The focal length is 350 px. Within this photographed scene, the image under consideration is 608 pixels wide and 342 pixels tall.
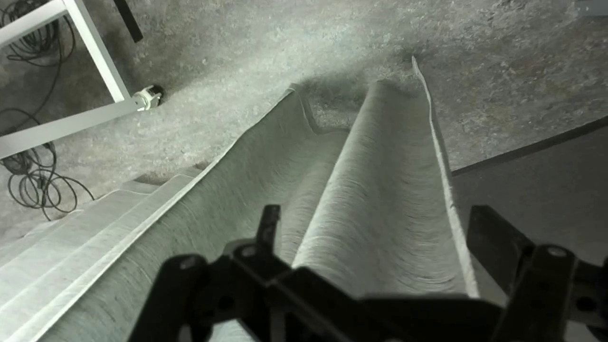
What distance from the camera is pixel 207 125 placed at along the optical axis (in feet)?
5.442

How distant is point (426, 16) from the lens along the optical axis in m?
1.295

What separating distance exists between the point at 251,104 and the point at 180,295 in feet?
5.020

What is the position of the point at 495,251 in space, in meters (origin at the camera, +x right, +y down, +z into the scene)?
(0.074, 0.031, 0.135)

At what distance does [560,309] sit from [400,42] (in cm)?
140.3

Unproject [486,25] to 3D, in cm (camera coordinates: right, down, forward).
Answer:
(65.9, -53.0, 126.7)

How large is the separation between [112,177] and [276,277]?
2088 millimetres

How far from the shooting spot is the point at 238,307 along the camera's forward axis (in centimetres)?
11.6

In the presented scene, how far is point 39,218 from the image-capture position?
2129 mm

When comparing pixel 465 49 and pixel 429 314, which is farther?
pixel 465 49

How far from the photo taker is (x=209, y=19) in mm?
1456

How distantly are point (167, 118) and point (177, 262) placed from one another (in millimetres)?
1722

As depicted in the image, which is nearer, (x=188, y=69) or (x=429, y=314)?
(x=429, y=314)

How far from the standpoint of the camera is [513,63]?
4.256ft

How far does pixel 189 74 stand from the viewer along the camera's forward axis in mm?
1571

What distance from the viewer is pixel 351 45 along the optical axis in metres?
1.386

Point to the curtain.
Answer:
(380, 156)

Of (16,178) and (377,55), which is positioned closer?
(377,55)
